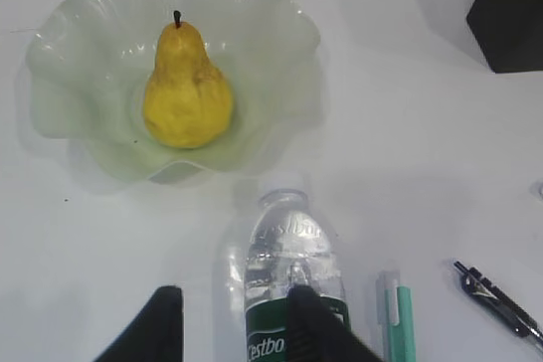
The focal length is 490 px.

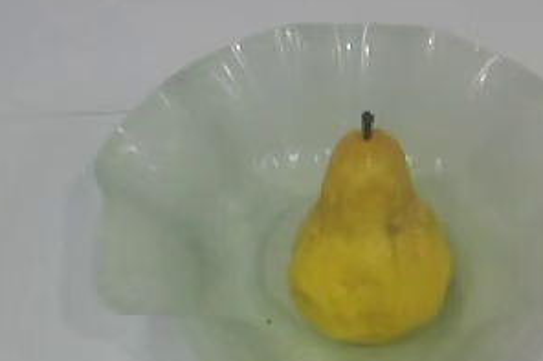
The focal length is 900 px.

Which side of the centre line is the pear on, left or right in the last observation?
right
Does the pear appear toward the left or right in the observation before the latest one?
left
